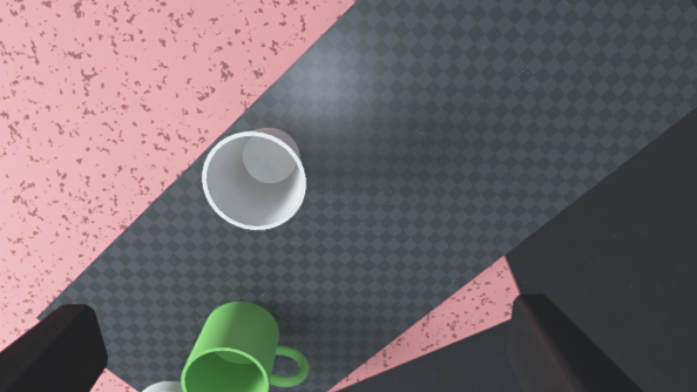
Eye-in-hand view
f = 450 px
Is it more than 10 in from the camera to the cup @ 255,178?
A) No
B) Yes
B
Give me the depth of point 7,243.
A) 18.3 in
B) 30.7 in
A
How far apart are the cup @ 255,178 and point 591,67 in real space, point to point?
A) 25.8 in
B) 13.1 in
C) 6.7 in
B
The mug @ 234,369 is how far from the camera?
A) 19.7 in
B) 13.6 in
A
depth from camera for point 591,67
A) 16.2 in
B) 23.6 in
A
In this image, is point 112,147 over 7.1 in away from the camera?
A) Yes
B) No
A
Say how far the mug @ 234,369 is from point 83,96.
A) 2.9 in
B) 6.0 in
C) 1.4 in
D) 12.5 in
D
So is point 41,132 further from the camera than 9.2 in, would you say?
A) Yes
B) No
A
